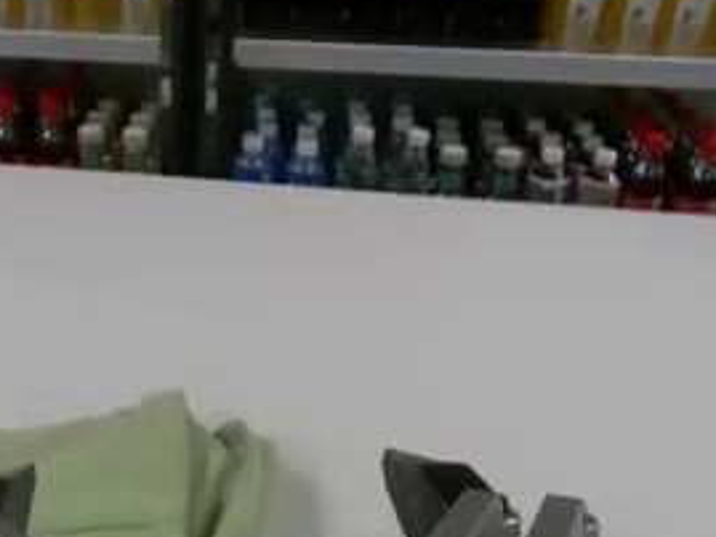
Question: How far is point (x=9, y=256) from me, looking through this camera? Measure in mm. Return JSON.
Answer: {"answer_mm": 492}

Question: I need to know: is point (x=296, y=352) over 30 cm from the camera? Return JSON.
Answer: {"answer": true}

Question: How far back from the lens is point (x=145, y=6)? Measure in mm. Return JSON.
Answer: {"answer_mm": 1255}

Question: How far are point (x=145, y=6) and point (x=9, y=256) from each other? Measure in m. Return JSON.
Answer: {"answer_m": 0.856}

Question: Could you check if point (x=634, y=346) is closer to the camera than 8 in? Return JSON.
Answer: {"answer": false}

